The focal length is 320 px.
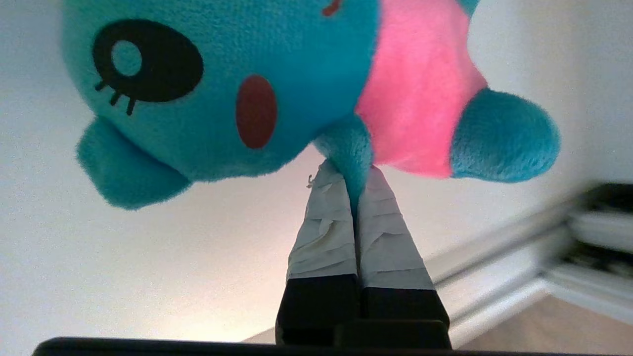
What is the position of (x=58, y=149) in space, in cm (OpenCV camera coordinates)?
(-13.4, -1.8, 16.4)

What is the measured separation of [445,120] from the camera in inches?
4.49

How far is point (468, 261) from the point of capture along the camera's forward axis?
27.7 centimetres

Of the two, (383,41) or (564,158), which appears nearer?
(383,41)

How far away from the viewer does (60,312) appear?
0.556 feet

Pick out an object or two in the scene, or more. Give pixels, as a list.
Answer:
- blue plush toy [237, 84]

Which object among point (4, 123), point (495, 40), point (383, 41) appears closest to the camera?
point (383, 41)

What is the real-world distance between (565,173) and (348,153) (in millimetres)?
302

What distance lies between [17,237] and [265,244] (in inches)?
5.03

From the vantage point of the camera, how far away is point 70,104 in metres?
0.164

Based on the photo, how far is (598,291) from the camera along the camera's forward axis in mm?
269

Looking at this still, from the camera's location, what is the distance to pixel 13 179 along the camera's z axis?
158 millimetres

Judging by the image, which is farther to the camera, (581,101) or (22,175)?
(581,101)

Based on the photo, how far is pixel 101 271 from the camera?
0.175 meters

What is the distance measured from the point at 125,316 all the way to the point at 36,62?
0.463 feet

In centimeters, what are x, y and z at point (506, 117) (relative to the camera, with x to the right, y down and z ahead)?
(6.3, -2.2, 10.5)

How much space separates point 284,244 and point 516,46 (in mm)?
256

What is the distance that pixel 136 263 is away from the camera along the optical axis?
181 millimetres
